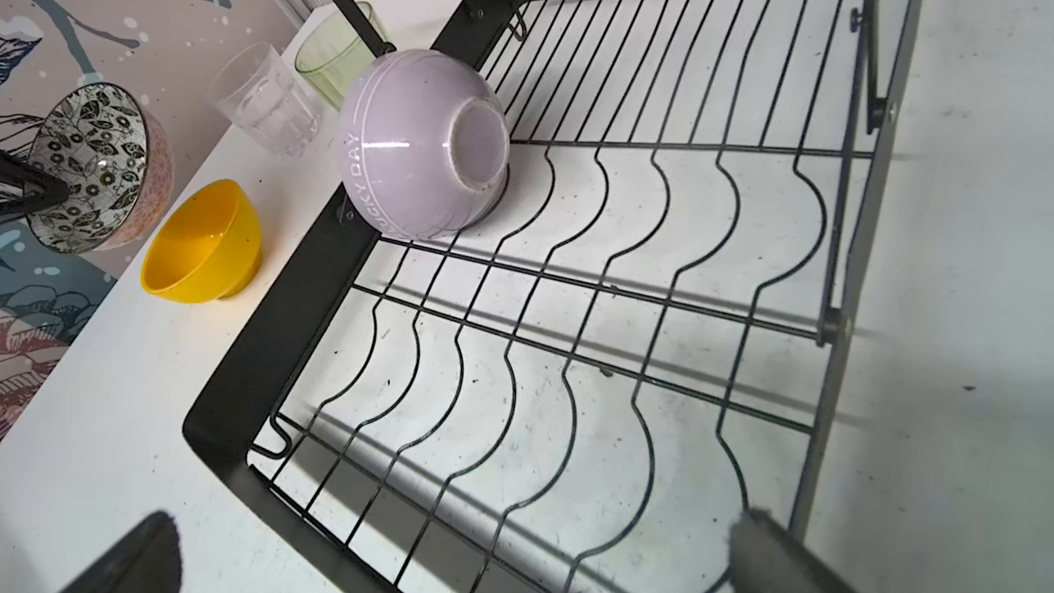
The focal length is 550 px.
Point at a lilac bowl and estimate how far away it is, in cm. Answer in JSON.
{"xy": [422, 129], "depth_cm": 29.5}
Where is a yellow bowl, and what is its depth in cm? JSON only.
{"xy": [226, 259], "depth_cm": 45.8}
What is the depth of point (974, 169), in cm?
24.7
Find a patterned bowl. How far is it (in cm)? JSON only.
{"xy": [101, 146], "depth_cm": 39.9}
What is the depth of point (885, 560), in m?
0.19
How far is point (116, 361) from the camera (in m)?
0.54
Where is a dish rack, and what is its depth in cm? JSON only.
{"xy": [504, 412], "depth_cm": 28.3}
